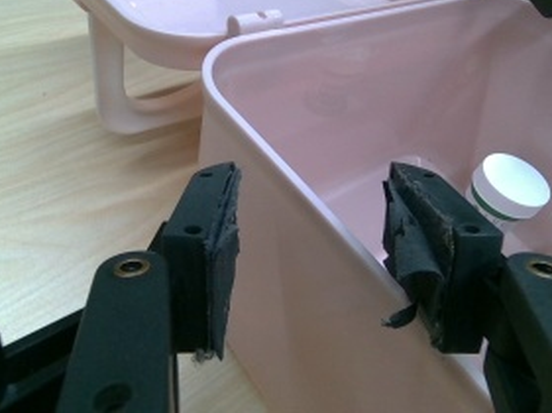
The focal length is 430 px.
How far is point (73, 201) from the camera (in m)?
0.234
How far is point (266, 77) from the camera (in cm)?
17.6
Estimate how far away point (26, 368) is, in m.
0.062
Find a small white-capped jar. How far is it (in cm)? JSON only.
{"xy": [509, 193], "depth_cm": 23.8}
